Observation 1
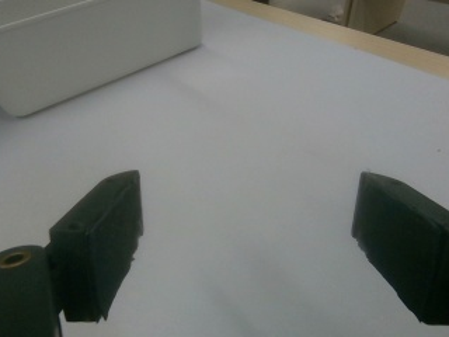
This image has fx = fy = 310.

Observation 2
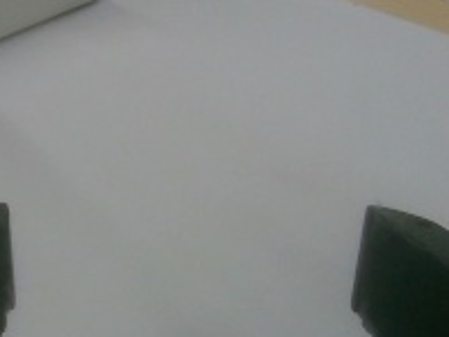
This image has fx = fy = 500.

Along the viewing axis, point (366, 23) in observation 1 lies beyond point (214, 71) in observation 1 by 1415 mm.
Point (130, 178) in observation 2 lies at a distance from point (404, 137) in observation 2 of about 154 mm.
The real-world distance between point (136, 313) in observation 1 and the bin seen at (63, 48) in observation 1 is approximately 279 mm.
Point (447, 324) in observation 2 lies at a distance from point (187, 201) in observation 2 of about 182 mm.
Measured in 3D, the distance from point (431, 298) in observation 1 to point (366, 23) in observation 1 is 2086 mm.
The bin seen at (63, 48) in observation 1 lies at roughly 318 mm from the camera.
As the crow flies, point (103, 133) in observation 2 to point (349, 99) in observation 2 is 151 mm.
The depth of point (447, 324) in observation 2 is 79 mm.
